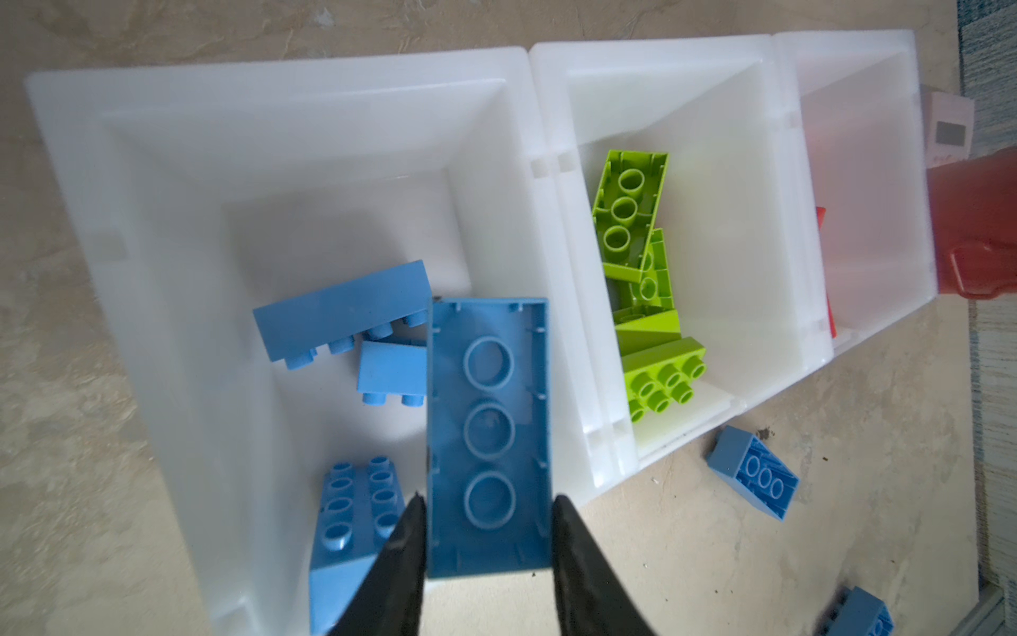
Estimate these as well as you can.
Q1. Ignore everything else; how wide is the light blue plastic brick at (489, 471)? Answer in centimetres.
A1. roughly 3.1 centimeters

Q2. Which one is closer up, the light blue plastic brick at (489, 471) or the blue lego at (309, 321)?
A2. the light blue plastic brick

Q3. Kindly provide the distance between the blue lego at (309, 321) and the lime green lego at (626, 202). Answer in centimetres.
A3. roughly 16.3 centimeters

